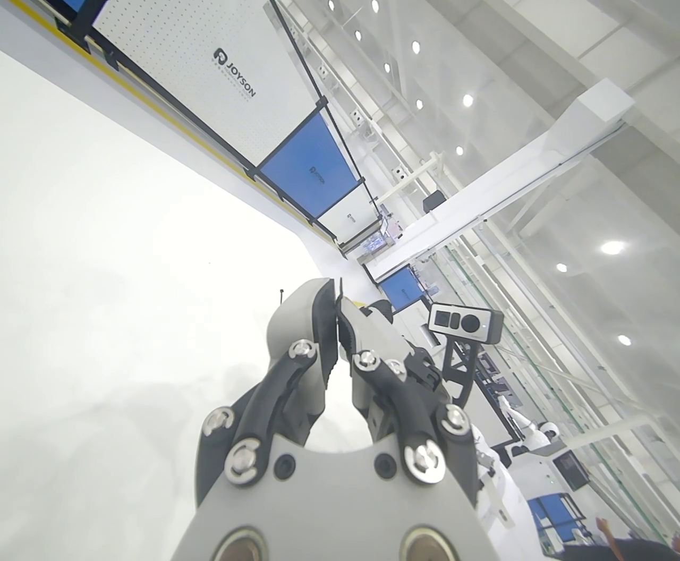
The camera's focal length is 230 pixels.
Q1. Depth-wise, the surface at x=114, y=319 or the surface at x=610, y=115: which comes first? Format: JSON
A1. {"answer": "surface at x=114, y=319"}

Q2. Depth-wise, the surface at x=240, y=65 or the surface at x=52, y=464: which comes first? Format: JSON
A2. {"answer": "surface at x=52, y=464"}

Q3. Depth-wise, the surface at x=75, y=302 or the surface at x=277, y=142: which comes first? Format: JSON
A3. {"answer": "surface at x=75, y=302"}

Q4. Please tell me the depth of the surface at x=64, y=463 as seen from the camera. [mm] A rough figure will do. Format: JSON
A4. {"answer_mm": 142}

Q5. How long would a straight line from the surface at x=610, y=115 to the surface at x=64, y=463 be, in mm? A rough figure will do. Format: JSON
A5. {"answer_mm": 6524}

